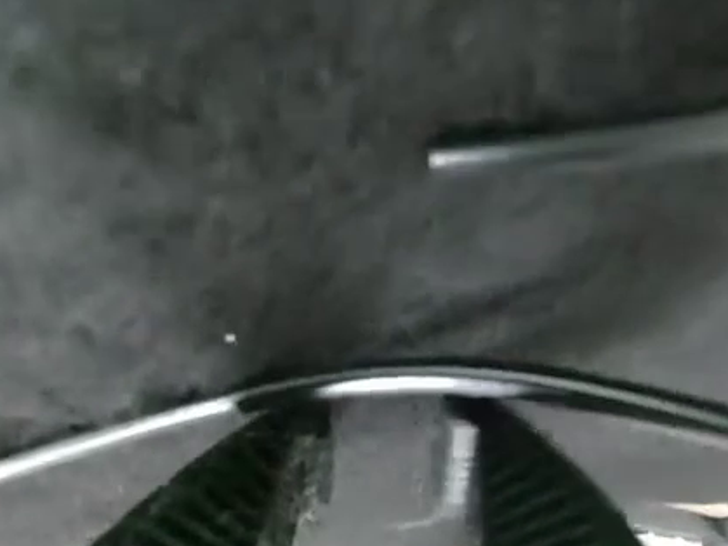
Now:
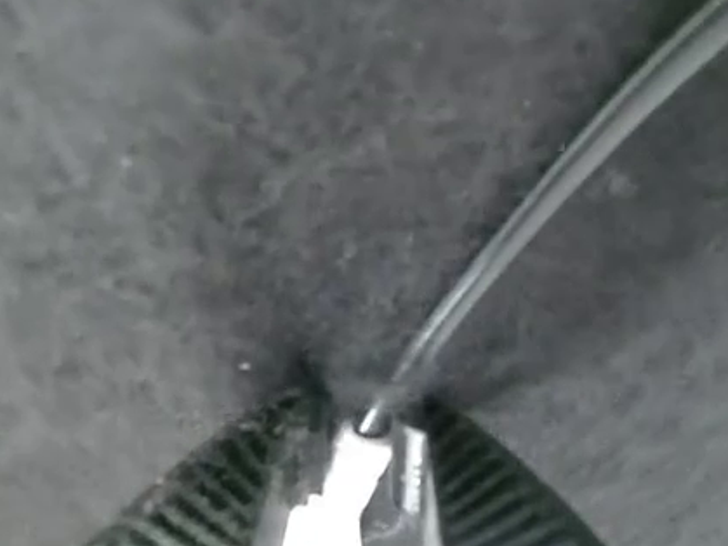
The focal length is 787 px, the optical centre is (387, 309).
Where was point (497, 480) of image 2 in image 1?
on the gripper
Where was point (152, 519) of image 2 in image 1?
on the gripper
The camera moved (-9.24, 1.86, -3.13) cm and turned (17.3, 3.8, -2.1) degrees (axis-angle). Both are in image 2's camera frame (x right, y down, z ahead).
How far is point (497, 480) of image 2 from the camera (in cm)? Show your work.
In image 1: it moves with the camera, so can't triangulate
Estimated depth ≈ 10.5 cm
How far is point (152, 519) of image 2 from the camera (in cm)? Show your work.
In image 1: it moves with the camera, so can't triangulate
Estimated depth ≈ 9.6 cm
